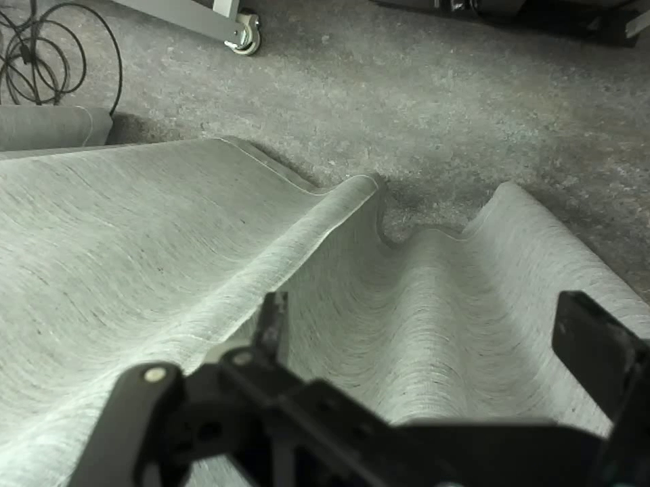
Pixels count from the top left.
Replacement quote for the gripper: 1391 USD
What's the depth to the spot at pixel (137, 414)? around 9.5 cm
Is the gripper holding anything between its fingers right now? No, it looks empty
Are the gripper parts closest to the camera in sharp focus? No, they look blurry
Which sits closer to the camera, the spot at pixel (256, 389) or the spot at pixel (585, 108), in this frame? the spot at pixel (256, 389)
Using depth, how far is the spot at pixel (585, 108) from the caster wheel at (250, 31)? around 94.9 cm
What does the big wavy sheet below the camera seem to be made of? Woven fabric
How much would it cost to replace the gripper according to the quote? The quote puts the gripper replacement at 1391 USD.
camera-to-spot at pixel (420, 34) minus camera-to-spot at pixel (547, 406)? around 91.2 cm
